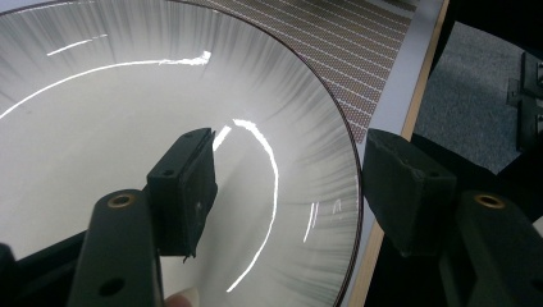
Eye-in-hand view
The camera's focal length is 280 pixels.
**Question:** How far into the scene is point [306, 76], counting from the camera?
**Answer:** approximately 0.134 metres

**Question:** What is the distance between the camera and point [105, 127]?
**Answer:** approximately 0.136 metres

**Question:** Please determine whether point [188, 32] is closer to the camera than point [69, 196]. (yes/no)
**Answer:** no

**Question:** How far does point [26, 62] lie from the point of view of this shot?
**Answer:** approximately 0.131 metres

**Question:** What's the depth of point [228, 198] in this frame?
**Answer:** approximately 0.127 metres

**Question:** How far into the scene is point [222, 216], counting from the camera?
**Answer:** approximately 0.122 metres

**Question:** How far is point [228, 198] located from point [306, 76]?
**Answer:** approximately 0.069 metres

